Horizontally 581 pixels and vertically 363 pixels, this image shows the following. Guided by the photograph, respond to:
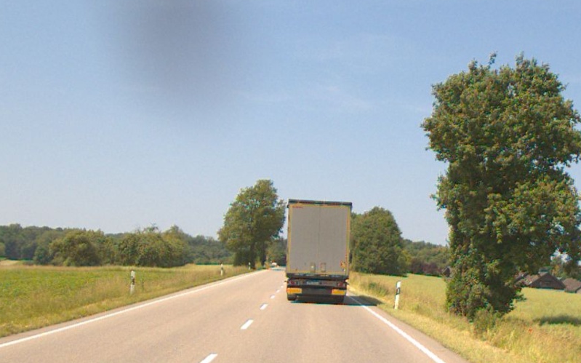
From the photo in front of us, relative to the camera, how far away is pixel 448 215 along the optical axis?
44487mm

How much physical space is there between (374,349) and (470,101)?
826 inches

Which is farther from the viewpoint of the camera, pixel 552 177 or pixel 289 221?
pixel 289 221

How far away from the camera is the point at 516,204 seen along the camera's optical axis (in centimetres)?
4157

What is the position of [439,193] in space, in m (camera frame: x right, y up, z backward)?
(6.25, -0.44, -48.94)

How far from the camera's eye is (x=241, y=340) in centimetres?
2396

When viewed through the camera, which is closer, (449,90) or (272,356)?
(272,356)

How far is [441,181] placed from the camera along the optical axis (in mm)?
48707

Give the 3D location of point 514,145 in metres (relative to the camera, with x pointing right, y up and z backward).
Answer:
(8.02, 1.25, -41.73)

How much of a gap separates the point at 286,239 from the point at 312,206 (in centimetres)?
160

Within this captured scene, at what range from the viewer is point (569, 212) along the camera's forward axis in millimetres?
41255

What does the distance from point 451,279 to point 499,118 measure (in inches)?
261

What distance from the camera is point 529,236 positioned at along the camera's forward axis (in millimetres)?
42610

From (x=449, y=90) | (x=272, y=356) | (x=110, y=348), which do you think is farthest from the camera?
(x=449, y=90)

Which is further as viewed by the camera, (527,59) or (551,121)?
(527,59)

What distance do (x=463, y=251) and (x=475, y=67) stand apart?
22.9 ft

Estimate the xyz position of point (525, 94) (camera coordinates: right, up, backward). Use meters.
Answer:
(8.47, 3.03, -42.16)

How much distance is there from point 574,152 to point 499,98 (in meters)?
3.39

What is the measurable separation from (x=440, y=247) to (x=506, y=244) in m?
4.61

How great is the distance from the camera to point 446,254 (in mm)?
46242

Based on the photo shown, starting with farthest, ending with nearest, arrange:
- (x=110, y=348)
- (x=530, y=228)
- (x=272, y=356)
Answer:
(x=530, y=228) > (x=110, y=348) > (x=272, y=356)

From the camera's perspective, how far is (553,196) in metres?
41.2

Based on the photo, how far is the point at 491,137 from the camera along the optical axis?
41813 mm
